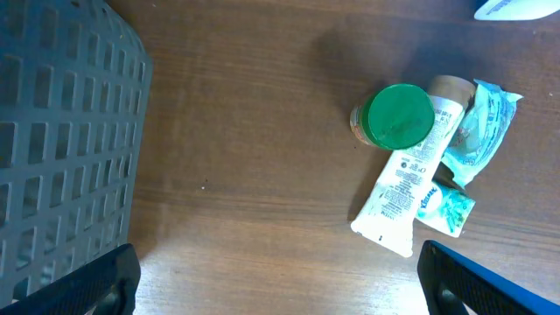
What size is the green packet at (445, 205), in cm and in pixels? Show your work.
Real size ~ 5.3 cm
Edges: (435, 228), (454, 189)
Size in pixels = sqrt((454 - 435)**2 + (228 - 189)**2) = 43 px
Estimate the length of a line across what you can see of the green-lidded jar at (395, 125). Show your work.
Real size ~ 6.1 cm
Edges: (379, 92), (407, 147)
Size in pixels = sqrt((407 - 379)**2 + (147 - 92)**2) = 62 px
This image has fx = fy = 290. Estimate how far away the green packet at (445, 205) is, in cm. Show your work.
Distance = focal length * real size / size in pixels = 290 * 5.3 / 43 = 35.7 cm
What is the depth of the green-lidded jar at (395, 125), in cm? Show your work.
Distance = focal length * real size / size in pixels = 290 * 6.1 / 62 = 28.5 cm
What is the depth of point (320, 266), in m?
0.38
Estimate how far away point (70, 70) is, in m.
0.20
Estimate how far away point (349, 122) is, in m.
0.36
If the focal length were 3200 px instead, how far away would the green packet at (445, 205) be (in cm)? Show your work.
Distance = focal length * real size / size in pixels = 3200 * 5.3 / 43 = 394.4 cm
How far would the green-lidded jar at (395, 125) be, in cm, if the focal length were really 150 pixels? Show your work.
Distance = focal length * real size / size in pixels = 150 * 6.1 / 62 = 14.8 cm
